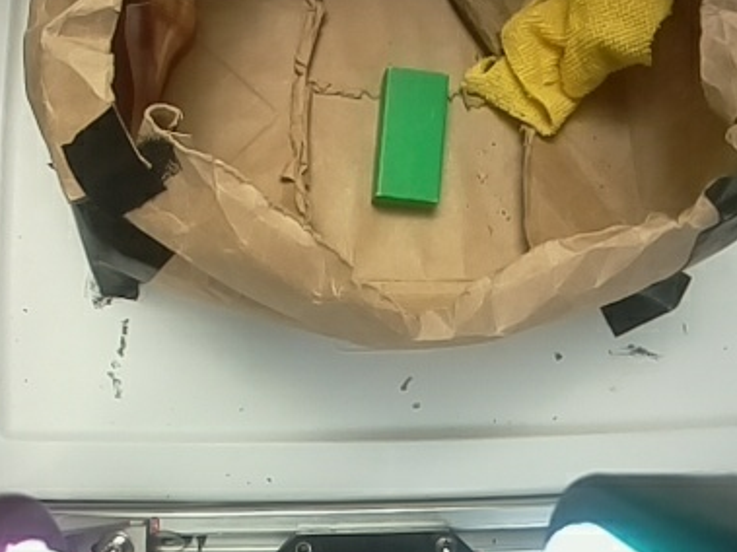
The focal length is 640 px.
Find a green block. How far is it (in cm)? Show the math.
Position in the image: (411, 137)
Edges: (405, 207), (418, 71)
Apparent size = sqrt((418 - 405)**2 + (207 - 71)**2) = 137 px
Actual size ~ 6.2 cm
Depth = focal length * actual size / apparent size = 640 * 6.2 / 137 = 29.0 cm
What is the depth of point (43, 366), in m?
0.287
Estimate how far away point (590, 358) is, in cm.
28.3
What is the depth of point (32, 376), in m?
0.286
